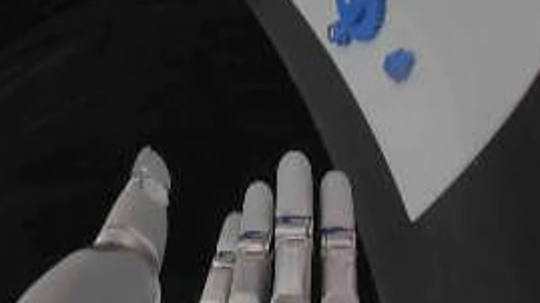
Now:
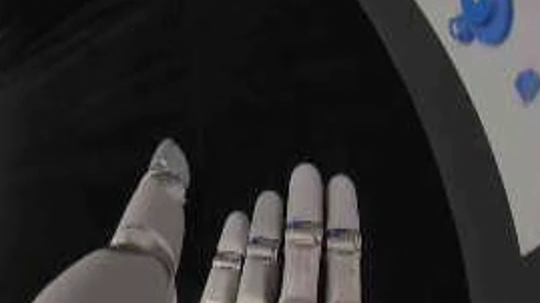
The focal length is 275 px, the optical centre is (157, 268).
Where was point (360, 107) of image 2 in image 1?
[278, 123]
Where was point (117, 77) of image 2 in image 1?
[48, 109]
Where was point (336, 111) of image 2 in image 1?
[255, 129]
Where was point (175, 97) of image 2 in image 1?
[103, 127]
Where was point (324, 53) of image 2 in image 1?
[244, 76]
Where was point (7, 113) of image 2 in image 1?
out of view
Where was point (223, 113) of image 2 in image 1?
[148, 139]
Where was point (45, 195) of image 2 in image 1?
out of view
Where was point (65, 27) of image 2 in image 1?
[0, 59]
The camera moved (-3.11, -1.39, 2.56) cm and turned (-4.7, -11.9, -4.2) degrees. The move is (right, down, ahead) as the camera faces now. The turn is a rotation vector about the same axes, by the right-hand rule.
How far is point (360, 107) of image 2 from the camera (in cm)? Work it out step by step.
Same point in image 1: (278, 123)
Lens distortion: too large to triangulate
Estimated depth ≈ 59.7 cm
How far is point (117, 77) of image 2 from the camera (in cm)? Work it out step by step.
Same point in image 1: (48, 109)
Lens distortion: too large to triangulate
Estimated depth ≈ 99.6 cm
